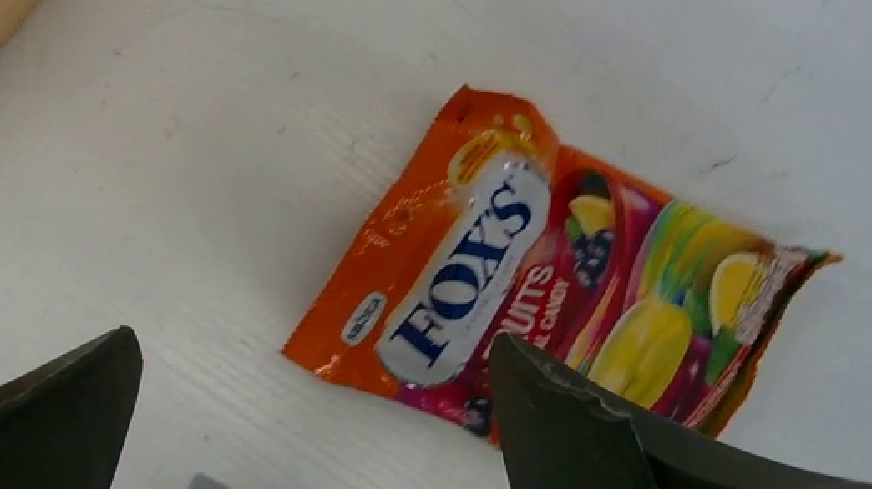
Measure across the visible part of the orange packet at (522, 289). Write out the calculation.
Actual size ≈ 15.6 cm
Edge pixels: (370, 213), (742, 399)
Apparent size = sqrt((742 - 370)^2 + (399 - 213)^2) = 416 px
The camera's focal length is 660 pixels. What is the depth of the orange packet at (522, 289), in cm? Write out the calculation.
Depth = focal length * actual size / apparent size = 660 * 15.6 / 416 = 24.8 cm
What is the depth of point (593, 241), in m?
0.24
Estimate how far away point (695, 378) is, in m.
0.24
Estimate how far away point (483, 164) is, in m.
0.24
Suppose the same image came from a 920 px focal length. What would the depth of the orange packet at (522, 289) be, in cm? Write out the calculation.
Depth = focal length * actual size / apparent size = 920 * 15.6 / 416 = 34.5 cm
